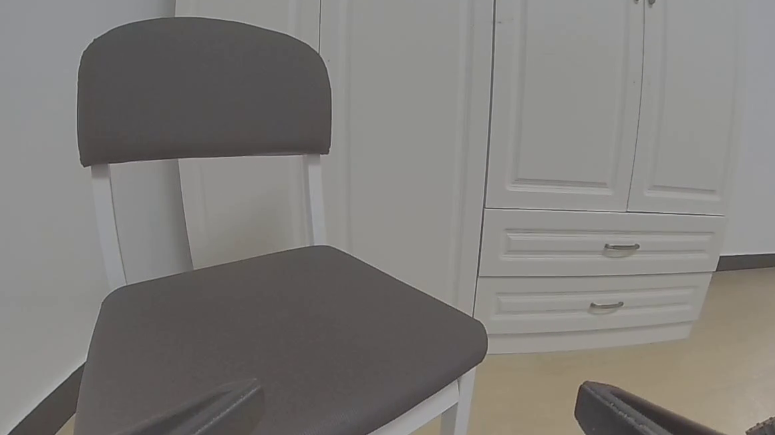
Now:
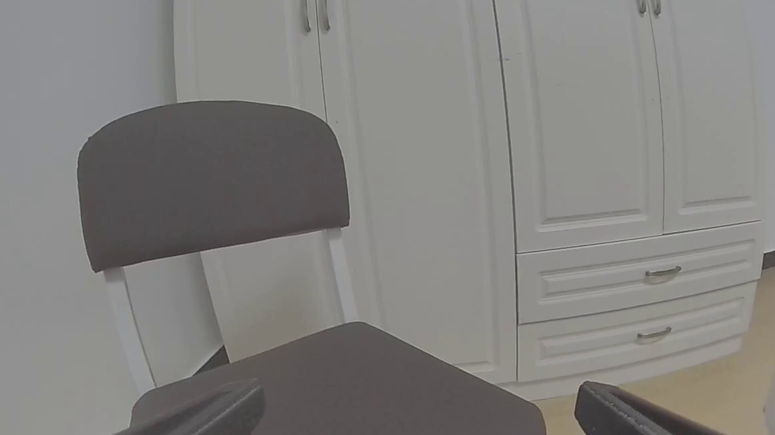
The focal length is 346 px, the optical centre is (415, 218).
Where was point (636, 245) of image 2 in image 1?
[599, 217]
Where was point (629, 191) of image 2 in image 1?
[598, 165]
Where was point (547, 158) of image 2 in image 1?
[525, 121]
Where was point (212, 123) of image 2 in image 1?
[213, 38]
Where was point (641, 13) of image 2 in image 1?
[636, 0]
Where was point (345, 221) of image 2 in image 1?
[325, 149]
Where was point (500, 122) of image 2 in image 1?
[485, 81]
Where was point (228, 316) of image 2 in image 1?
[201, 240]
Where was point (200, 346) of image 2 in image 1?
[170, 272]
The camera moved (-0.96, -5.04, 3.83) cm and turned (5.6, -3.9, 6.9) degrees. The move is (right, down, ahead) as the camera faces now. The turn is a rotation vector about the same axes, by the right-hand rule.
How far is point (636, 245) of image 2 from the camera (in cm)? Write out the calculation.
Match in image 1: (599, 217)
Lens distortion: too large to triangulate
Estimated depth ≈ 76.7 cm
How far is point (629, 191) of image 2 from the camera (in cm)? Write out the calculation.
Match in image 1: (598, 165)
Lens distortion: too large to triangulate
Estimated depth ≈ 75.4 cm
